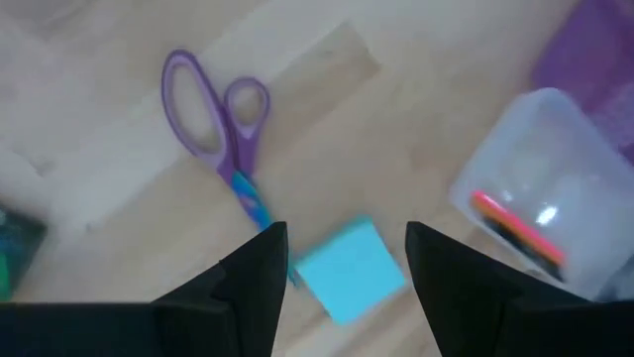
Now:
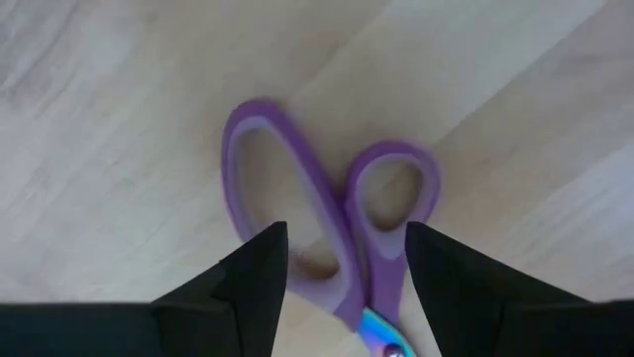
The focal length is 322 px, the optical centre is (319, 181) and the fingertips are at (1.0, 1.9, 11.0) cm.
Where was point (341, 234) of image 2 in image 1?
[222, 125]
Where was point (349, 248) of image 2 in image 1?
[226, 133]
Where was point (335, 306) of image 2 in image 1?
[216, 165]
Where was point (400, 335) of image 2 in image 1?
[257, 191]
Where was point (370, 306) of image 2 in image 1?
[238, 169]
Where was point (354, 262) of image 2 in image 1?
[228, 140]
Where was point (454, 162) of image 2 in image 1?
[279, 92]
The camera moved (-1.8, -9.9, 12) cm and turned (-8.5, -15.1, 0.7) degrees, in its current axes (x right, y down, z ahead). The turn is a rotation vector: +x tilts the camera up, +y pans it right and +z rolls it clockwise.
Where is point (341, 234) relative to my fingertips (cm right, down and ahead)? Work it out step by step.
Same point in image 1: (222, 125)
Lens distortion: small
Corrected for the turn = (222, 125) rotated by (8.5, 15.1, -0.7) degrees = (307, 78)
Disparity in y = 78 - 234 = -156 px
Pixels from centre = 78 - 181 = -103 px
Depth = (focal length × move down - pixels from centre × move ahead) / disparity = (322 × (-9.9) - (-103) × 12) / (-156) = (-3187.8 - (-1236)) / (-156) = -1951.8 / (-156) = 12.5 cm
Right of the camera = (x - centre x) × depth / focal length = (341 - 319) × 12.5 / 322 = 0.9 cm
Down from the camera = (y - centre y) × depth / focal length = (234 - 181) × 12.5 / 322 = 2.1 cm
Offset = (right, down, depth) - fingertips = (0.9, 2.1, 12.5) - (1.0, 1.9, 11.0) = (-0.1, 0.2, 1.5) cm
Between the fingers? maybe
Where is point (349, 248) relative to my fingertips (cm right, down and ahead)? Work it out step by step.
Same point in image 1: (226, 133)
Lens distortion: small
Corrected for the turn = (226, 133) rotated by (8.5, 15.1, -0.7) degrees = (311, 86)
Disparity in y = 86 - 248 = -162 px
Pixels from centre = 86 - 181 = -95 px
Depth = (focal length × move down - pixels from centre × move ahead) / disparity = (322 × (-9.9) - (-95) × 12) / (-162) = (-3187.8 - (-1140)) / (-162) = -2047.8 / (-162) = 12.6 cm
Right of the camera = (x - centre x) × depth / focal length = (349 - 319) × 12.6 / 322 = 1.2 cm
Down from the camera = (y - centre y) × depth / focal length = (248 - 181) × 12.6 / 322 = 2.6 cm
Offset = (right, down, depth) - fingertips = (1.2, 2.6, 12.6) - (1.0, 1.9, 11.0) = (0.2, 0.7, 1.6) cm
Between the fingers? maybe
